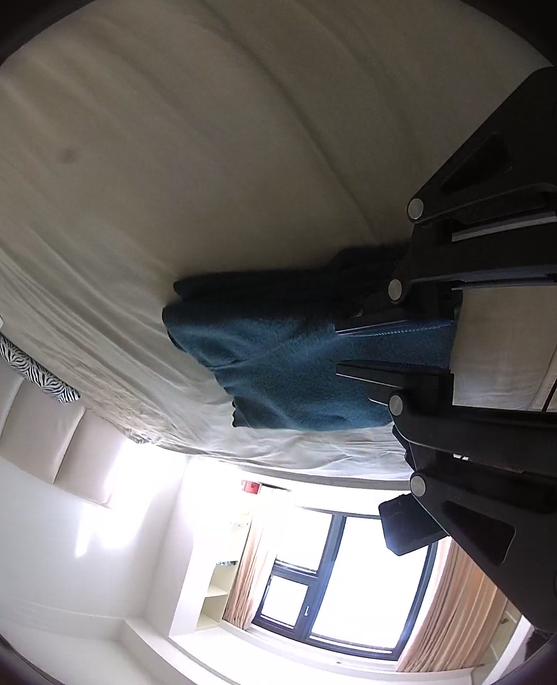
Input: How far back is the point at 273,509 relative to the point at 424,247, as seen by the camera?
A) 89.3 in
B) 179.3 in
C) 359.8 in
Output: A
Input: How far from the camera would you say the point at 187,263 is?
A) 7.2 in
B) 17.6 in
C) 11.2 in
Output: A
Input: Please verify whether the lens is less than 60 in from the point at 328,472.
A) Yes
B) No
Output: A
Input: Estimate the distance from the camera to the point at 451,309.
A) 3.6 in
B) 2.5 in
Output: B
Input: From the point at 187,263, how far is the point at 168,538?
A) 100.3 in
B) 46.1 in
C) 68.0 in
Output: A
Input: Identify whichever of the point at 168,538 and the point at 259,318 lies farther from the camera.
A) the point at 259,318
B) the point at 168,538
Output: B
